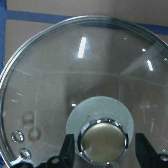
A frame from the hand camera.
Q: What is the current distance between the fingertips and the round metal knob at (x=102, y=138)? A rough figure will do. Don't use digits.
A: Two centimetres.
